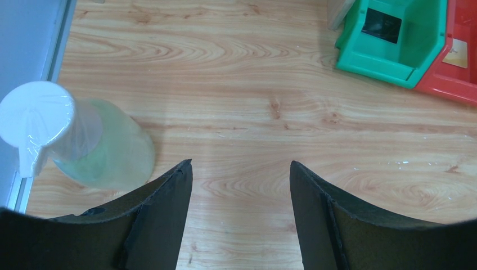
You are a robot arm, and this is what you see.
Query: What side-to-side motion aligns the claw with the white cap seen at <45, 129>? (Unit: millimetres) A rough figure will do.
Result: The left/right displacement of the white cap seen at <45, 129> relative to the tool tip is 125 mm left.
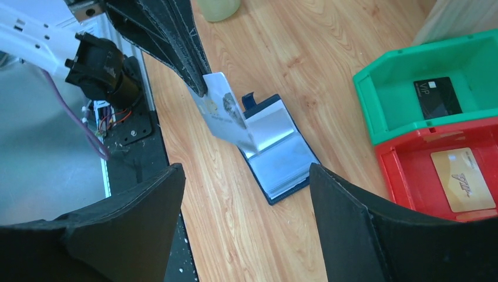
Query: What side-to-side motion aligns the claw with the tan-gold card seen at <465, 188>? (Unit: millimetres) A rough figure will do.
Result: The left/right displacement of the tan-gold card seen at <465, 188> relative to the tool tip is 310 mm right.
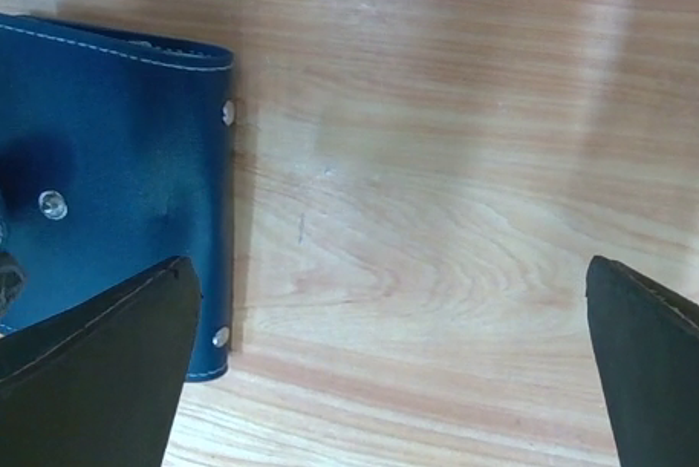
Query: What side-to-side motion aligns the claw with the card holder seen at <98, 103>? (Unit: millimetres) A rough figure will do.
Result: The left/right displacement of the card holder seen at <98, 103> relative to the tool tip is 74 mm left.
